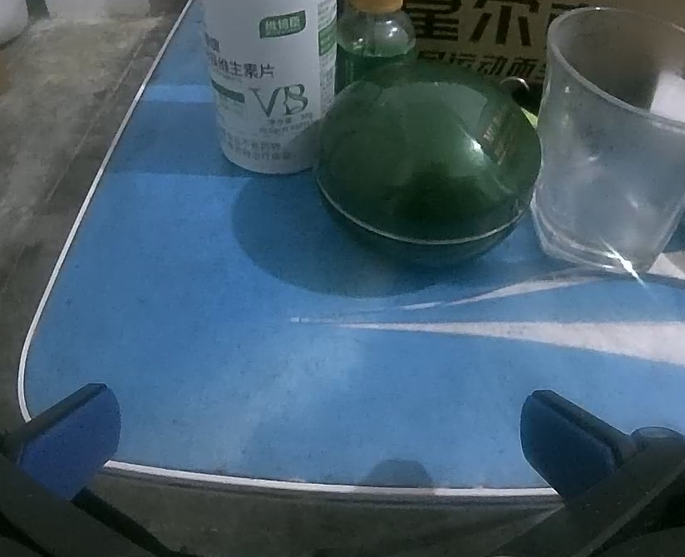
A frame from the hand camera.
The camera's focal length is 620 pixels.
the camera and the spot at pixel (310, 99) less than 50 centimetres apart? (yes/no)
Yes.
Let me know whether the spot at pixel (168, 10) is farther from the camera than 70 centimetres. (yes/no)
Yes.
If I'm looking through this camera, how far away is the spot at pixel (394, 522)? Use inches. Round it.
7 inches or so.
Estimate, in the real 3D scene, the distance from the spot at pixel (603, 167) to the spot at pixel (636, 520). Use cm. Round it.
15 centimetres or so.
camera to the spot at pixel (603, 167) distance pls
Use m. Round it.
Maybe 0.19 metres.
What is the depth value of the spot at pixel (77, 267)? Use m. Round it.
Maybe 0.23 metres.
